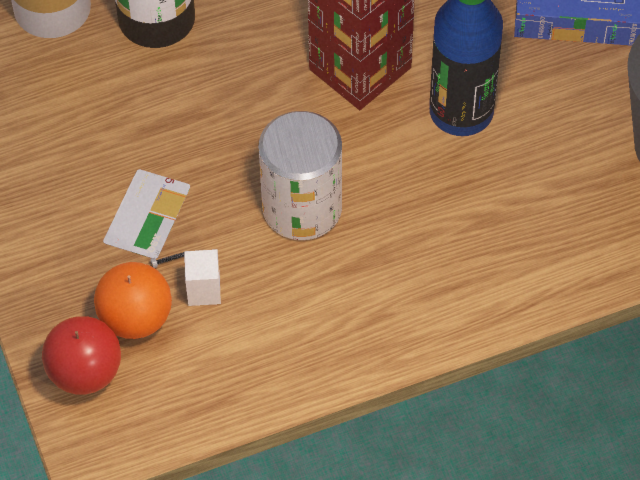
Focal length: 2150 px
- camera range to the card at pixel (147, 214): 6.5 ft
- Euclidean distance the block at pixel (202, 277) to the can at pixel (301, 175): 0.4 ft
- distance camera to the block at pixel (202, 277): 6.2 ft
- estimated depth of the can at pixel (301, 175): 6.2 ft
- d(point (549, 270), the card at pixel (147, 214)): 1.2 ft
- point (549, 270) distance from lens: 6.4 ft
